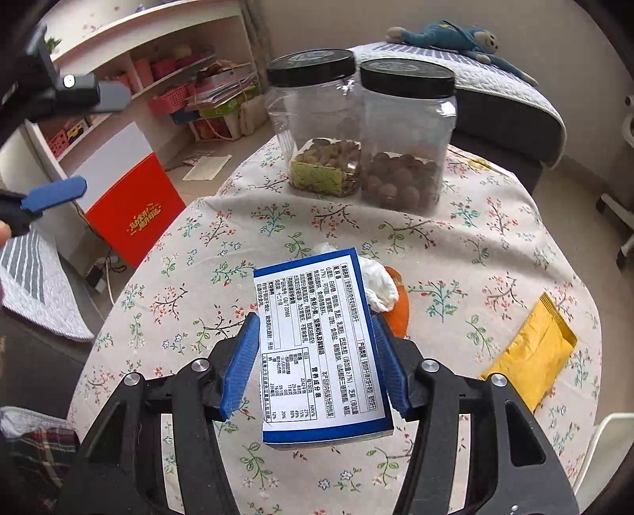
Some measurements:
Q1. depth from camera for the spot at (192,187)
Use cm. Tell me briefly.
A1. The z-distance from the camera to the spot at (192,187) is 84.5 cm.

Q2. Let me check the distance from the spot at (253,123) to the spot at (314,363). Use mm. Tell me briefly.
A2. The distance of the spot at (253,123) from the spot at (314,363) is about 1173 mm.

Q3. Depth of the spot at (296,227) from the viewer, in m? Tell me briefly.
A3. The depth of the spot at (296,227) is 0.270 m.

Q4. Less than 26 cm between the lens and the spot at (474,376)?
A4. yes

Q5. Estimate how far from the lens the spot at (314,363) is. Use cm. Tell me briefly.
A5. Along the camera's viewing axis, the spot at (314,363) is 9.8 cm out.

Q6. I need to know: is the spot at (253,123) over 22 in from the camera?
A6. yes

